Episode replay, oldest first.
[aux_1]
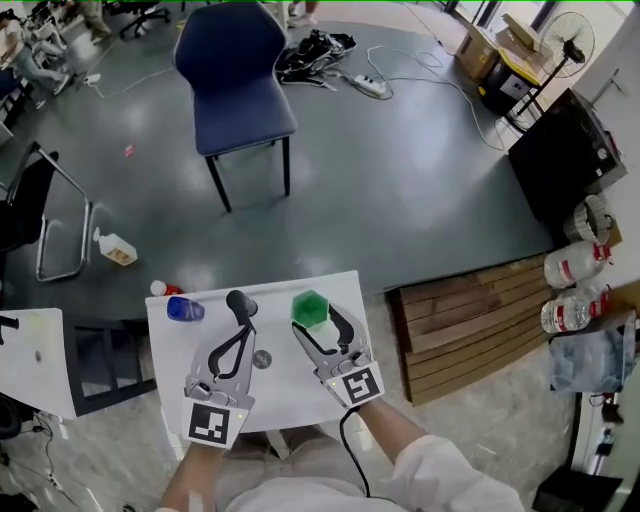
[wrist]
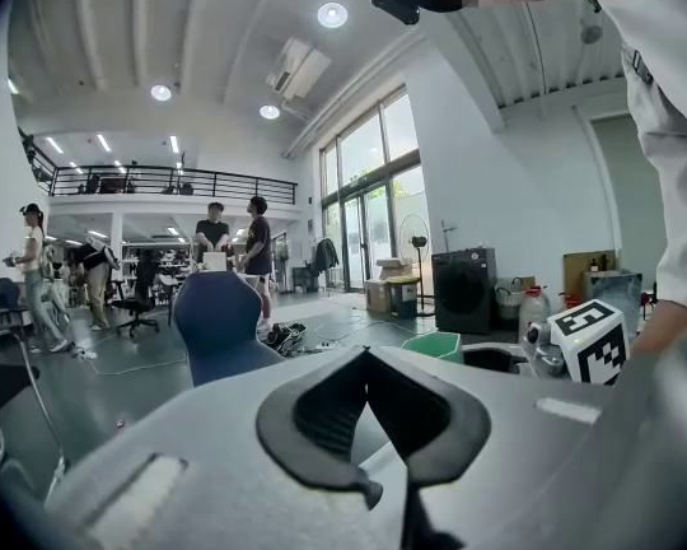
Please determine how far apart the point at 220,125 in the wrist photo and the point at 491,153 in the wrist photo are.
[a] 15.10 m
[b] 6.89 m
b
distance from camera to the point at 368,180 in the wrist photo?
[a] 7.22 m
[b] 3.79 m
b
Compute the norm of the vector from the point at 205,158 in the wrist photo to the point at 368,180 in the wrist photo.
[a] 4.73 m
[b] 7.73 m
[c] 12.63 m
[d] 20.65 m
a
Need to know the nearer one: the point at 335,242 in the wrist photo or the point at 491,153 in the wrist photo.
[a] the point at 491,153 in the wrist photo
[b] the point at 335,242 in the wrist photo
a
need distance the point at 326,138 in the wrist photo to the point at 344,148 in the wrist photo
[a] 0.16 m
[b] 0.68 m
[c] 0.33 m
b
